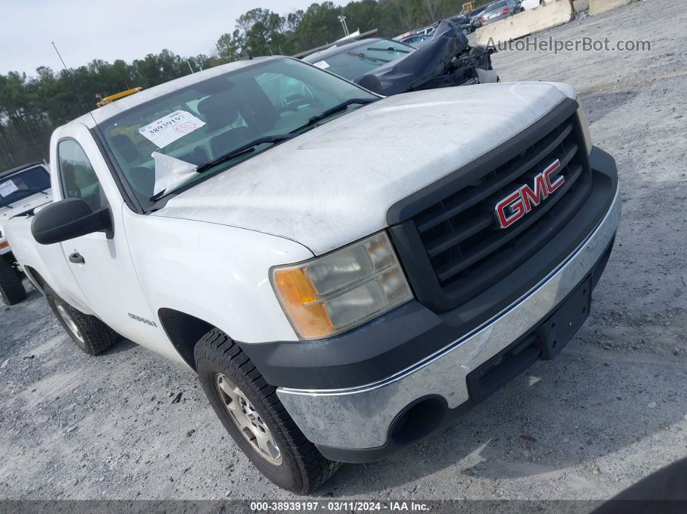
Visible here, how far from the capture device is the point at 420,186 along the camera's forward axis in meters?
1.85

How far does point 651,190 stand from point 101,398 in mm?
4267

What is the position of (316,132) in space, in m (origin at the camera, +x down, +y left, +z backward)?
(-0.65, 0.14, -2.84)

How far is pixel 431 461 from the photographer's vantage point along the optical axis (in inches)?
93.8

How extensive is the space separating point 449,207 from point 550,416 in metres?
1.12

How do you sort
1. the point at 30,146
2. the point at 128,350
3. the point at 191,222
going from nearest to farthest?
the point at 191,222 < the point at 128,350 < the point at 30,146

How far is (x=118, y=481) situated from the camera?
291cm

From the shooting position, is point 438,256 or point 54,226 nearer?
point 438,256

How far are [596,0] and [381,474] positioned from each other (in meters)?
18.2

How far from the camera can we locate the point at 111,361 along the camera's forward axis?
4484 millimetres

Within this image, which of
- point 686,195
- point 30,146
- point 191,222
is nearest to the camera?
point 191,222

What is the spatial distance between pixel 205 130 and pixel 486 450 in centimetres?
211

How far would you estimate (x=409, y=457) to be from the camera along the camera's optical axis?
245 cm

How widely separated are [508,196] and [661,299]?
1455 mm

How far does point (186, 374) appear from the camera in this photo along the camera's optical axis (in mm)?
3832

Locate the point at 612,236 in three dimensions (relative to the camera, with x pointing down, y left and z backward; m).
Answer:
(-0.09, -1.20, -2.45)

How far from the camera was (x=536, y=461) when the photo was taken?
218 cm

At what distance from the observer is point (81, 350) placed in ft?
16.4

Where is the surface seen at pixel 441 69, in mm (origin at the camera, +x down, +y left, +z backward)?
(-2055, -1074, -5996)

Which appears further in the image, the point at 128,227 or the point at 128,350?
the point at 128,350

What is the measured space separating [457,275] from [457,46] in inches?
198

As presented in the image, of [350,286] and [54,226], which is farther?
[54,226]

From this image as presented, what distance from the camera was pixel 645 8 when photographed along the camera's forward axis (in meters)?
13.5
